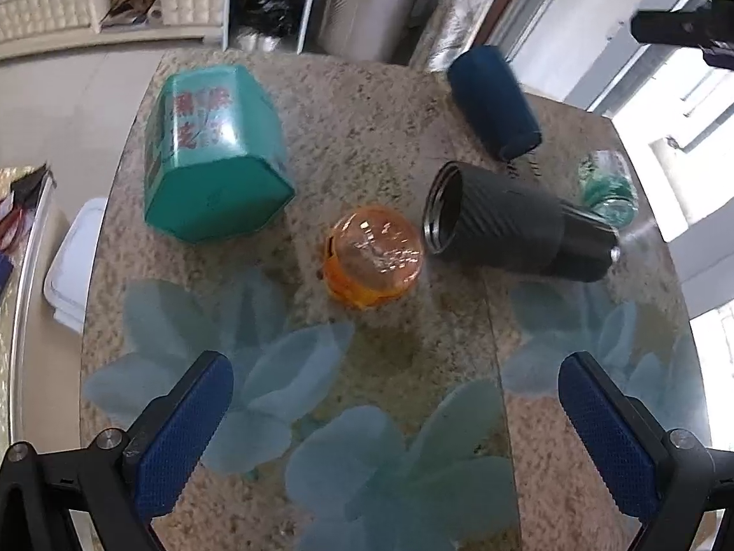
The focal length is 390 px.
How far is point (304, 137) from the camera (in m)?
0.35
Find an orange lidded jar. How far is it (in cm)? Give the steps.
Location: (374, 255)
Edge pixels: (322, 275), (419, 236)
Size in pixels = sqrt((419 - 322)^2 + (275 - 236)^2) = 105 px
True size ≈ 7.1 cm
Depth = focal length * true size / size in pixels = 390 * 7.1 / 105 = 26.4 cm
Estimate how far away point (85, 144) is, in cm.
97.4
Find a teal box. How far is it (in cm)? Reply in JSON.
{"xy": [211, 164], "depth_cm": 20.3}
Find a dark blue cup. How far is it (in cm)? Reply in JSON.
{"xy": [494, 109], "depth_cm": 38.2}
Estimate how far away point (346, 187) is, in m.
0.34
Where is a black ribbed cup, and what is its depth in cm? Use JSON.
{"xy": [510, 223], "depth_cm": 28.1}
